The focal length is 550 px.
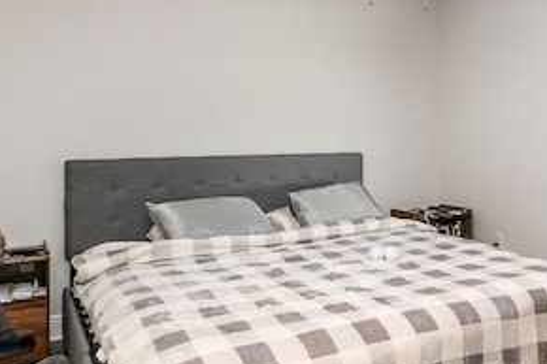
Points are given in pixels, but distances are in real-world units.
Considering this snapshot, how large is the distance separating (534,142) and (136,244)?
9.20ft

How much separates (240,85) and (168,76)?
51 centimetres

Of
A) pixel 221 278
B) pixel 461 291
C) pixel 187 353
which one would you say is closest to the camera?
pixel 187 353

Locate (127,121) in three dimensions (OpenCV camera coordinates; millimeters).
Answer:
(-915, -410, 3905)

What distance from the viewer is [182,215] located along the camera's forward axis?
3.56m

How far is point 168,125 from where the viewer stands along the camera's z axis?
4007mm

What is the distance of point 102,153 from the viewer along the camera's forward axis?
12.7 feet

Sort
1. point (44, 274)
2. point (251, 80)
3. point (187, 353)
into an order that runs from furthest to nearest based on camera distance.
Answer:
point (251, 80), point (44, 274), point (187, 353)

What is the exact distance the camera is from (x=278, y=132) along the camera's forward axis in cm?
432

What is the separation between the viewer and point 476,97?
4.43 meters

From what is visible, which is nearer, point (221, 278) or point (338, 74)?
point (221, 278)

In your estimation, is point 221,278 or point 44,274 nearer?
point 221,278

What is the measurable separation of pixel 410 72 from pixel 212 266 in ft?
8.91

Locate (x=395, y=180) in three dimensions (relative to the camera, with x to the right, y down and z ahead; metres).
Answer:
(1.09, -0.02, 4.80)

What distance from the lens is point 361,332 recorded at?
6.62 feet

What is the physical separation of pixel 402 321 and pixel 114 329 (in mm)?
1091

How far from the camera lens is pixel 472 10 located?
4.41 m

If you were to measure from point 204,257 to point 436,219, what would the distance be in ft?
6.79

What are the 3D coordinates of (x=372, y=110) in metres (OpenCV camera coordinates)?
(0.86, -0.62, 4.65)

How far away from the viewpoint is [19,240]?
3.74 meters

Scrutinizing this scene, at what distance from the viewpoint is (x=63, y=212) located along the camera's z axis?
3811mm

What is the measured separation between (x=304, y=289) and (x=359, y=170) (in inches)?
84.4

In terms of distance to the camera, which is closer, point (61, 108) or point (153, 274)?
point (153, 274)
